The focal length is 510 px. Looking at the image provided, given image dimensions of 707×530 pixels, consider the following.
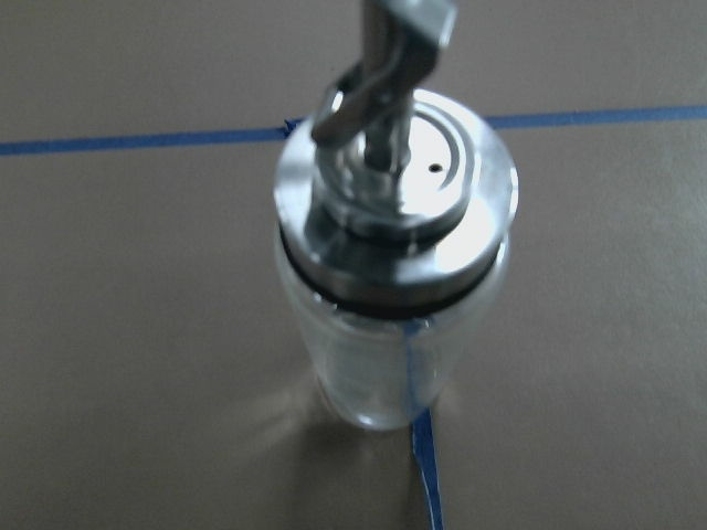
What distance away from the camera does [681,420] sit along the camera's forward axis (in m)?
0.247

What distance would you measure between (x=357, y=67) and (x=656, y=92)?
0.317 meters

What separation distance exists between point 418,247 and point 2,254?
0.273 meters

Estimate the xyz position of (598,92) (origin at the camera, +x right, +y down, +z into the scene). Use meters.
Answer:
(0.158, -0.111, 0.330)

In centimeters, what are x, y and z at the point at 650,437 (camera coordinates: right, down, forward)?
(14.1, 8.4, 24.4)

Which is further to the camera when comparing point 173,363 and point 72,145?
point 72,145

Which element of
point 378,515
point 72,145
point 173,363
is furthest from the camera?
point 72,145

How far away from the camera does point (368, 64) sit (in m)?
0.087

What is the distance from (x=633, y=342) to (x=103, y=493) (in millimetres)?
268

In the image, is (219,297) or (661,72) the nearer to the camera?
(219,297)

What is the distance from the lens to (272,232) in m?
0.289

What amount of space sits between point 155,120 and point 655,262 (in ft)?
1.008

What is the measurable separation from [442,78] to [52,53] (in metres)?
0.264

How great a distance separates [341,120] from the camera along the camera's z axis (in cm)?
9.7

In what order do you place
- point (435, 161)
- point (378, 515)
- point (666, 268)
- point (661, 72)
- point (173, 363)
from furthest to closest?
point (661, 72) → point (666, 268) → point (173, 363) → point (378, 515) → point (435, 161)

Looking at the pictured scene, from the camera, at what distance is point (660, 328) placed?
266 mm

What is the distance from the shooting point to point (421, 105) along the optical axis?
113 millimetres

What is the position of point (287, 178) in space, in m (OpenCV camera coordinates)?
(-0.016, -0.020, 0.118)

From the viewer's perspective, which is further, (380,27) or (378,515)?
(378,515)

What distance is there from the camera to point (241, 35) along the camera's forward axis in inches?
13.84

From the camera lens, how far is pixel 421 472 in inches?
9.34

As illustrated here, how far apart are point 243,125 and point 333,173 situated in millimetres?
233

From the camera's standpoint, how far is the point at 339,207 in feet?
0.350
